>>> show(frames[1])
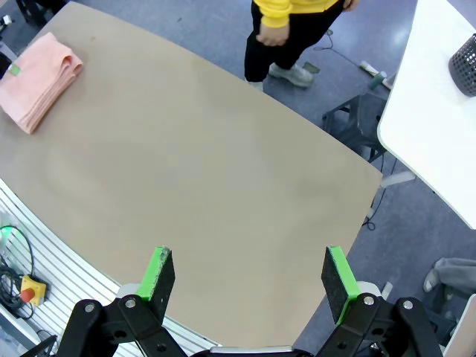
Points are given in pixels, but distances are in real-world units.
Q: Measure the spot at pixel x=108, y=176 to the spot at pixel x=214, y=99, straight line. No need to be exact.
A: 0.33 metres
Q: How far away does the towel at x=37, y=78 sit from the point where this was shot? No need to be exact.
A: 0.56 metres
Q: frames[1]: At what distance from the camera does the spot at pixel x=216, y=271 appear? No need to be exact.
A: 0.60 metres
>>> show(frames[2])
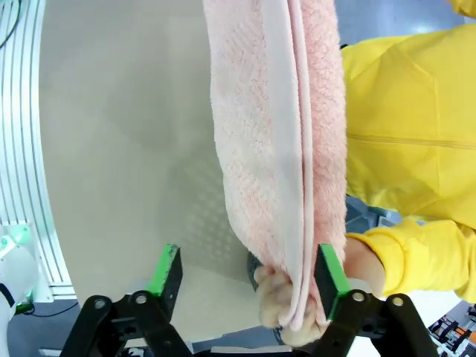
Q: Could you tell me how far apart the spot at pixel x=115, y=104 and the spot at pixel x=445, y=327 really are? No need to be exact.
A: 4.13 metres
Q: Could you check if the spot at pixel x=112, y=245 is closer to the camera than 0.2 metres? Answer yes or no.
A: No
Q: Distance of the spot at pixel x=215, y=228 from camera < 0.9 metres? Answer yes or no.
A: Yes
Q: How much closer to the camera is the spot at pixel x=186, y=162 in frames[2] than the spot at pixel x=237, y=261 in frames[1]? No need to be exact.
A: 0.12 metres
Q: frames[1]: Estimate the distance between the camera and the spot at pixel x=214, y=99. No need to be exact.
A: 0.66 metres
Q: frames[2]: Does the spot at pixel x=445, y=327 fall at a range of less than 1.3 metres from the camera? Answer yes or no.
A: No
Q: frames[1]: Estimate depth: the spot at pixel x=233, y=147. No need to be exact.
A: 0.65 metres
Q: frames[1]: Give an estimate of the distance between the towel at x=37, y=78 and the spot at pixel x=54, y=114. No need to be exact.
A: 0.12 metres
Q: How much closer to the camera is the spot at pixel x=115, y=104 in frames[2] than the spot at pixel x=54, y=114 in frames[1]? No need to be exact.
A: 0.18 metres
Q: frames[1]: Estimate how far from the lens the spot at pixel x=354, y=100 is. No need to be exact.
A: 1.30 metres
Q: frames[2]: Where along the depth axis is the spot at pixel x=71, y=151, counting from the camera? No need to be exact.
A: 0.42 metres
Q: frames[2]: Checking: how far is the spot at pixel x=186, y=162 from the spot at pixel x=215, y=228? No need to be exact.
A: 0.15 metres
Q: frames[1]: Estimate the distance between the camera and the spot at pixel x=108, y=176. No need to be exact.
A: 0.61 metres
